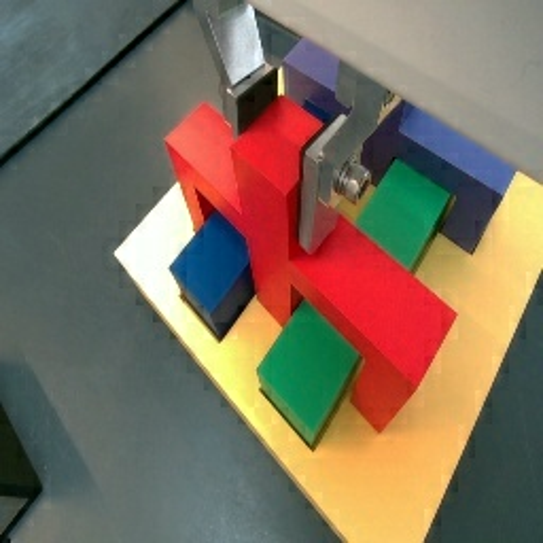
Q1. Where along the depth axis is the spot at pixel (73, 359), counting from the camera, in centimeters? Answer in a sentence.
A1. In camera coordinates, the spot at pixel (73, 359) has a depth of 27.1 centimeters.

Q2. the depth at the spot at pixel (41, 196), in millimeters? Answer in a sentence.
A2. The camera is separated from the spot at pixel (41, 196) by 344 millimeters.

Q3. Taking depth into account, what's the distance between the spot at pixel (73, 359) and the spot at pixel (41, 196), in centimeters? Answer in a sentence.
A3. Going straight from the spot at pixel (73, 359) to the spot at pixel (41, 196) covers 15.5 centimeters.

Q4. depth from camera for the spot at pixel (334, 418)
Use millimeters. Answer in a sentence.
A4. The distance between the lens and the spot at pixel (334, 418) is 182 millimeters.

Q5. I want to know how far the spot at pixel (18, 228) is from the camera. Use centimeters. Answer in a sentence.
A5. The spot at pixel (18, 228) sits 33.1 centimeters from the camera.

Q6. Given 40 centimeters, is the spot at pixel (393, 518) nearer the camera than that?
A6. Yes

